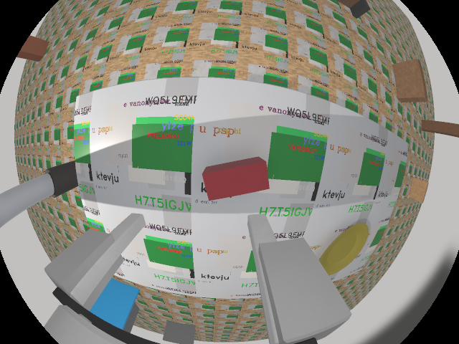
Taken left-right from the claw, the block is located 3.7 cm to the right.
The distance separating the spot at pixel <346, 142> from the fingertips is 30.7 cm.
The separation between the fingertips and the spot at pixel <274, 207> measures 19.0 cm.
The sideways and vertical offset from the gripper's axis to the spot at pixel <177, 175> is 5.7 cm to the left and 0.1 cm up.
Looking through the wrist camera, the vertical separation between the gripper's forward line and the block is 0.7 cm up.
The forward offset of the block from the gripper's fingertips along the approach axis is 9.5 cm.
